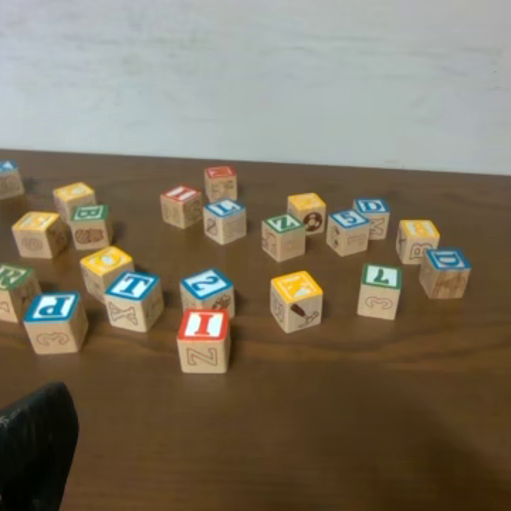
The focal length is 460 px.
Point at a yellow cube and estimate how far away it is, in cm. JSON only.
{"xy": [108, 263], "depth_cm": 35.3}
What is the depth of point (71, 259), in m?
0.406
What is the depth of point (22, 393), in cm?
28.6
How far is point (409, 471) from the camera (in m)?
0.251
